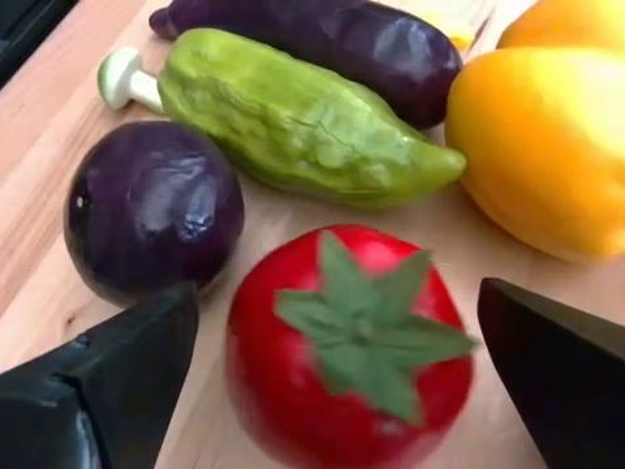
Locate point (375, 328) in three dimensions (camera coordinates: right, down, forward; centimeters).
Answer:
(1.3, 2.0, 9.1)

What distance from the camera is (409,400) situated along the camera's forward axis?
88 millimetres

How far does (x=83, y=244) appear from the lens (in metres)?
0.123

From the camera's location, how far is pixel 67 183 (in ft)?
0.640

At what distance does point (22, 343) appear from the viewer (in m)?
0.165

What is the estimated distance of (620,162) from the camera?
0.111 meters

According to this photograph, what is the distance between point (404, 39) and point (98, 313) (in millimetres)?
165

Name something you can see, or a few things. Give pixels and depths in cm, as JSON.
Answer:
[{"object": "yellow pepper", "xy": [574, 124], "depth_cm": 11.6}, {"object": "purple eggplant", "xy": [320, 46], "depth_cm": 17.4}, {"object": "green cucumber", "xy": [294, 124], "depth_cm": 14.5}, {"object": "red tomato", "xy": [353, 344], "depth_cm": 9.1}]

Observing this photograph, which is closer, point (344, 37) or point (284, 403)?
point (284, 403)

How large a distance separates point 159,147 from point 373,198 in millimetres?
74

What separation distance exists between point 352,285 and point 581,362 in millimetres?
44

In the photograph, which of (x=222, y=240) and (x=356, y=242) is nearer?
(x=356, y=242)

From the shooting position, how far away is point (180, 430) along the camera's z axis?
0.148m

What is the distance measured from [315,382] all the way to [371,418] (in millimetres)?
14

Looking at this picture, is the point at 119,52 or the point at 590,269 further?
the point at 119,52

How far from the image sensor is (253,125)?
0.153m

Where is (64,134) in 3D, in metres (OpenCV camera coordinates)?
(-0.126, -0.051, 0.207)

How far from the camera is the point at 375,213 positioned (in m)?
0.178
